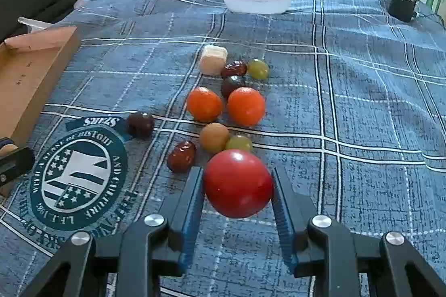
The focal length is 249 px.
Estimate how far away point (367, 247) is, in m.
0.07
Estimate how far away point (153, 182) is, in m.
0.20
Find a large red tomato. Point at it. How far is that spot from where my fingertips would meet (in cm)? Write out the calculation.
Where the fingertips would meet: pixel (238, 181), depth ~ 12.9 cm
Large red tomato: pixel (238, 188), depth ~ 10.3 cm
Forward = object depth - fingertip depth = 10.3 - 12.9 = -2.6 cm
Right of the fingertips ~ 0.0 cm
Down from the fingertips ~ -0.4 cm
Straight-line distance = sqrt(forward**2 + right**2 + down**2) = sqrt((-2.6)**2 + 0.0**2 + (-0.4)**2) = 2.6 cm
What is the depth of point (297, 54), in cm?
31.3
